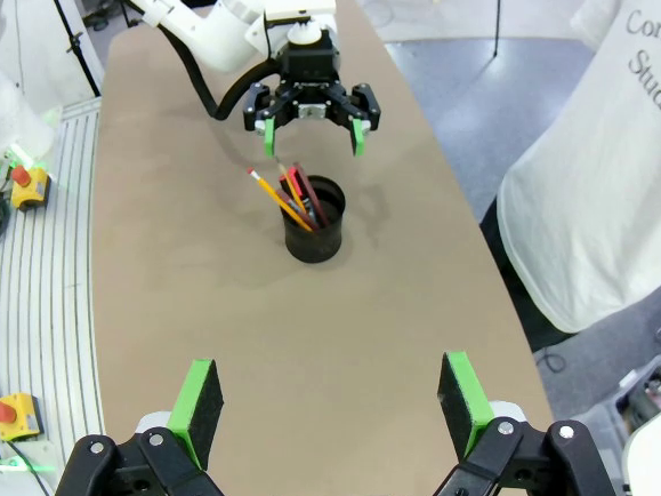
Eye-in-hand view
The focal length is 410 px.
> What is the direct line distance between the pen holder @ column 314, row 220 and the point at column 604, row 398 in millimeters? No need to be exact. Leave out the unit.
1543
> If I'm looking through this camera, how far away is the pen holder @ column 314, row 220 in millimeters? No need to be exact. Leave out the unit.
549
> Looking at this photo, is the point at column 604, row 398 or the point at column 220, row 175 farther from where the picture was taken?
point at column 604, row 398
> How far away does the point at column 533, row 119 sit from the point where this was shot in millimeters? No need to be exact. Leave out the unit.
2024
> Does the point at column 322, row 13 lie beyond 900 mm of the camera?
No
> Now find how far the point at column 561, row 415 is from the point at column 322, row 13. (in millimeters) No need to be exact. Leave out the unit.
1568
